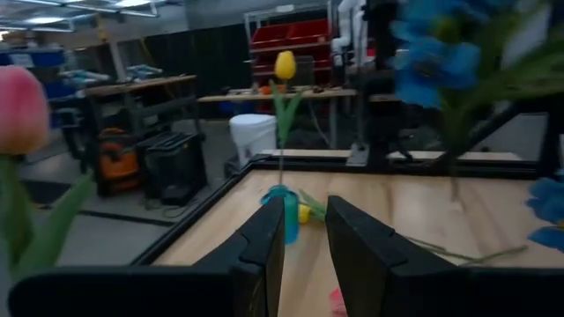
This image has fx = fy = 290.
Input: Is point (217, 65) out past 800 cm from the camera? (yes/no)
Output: No
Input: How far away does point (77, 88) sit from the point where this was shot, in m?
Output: Maybe 3.408 m.
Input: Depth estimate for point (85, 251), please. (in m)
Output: That's 1.973 m.
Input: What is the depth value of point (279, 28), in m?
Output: The camera is 3.719 m from point (279, 28).
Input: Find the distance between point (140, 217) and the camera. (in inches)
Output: Around 92.1 in.
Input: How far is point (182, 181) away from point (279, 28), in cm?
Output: Close to 242.5 cm.
